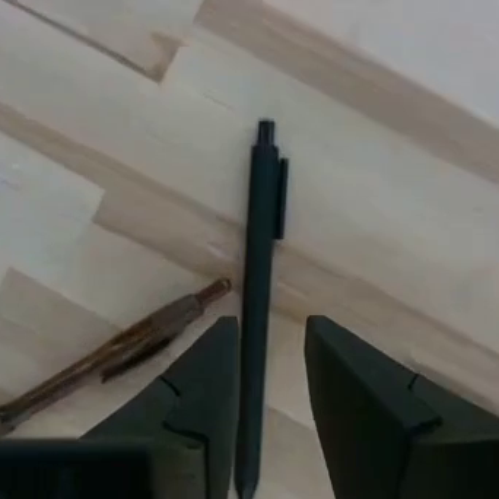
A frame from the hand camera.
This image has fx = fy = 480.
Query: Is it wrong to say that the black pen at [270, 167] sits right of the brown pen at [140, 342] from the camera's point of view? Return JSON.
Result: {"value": "no"}
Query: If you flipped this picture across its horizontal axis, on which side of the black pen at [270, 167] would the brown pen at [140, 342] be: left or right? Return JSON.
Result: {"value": "left"}
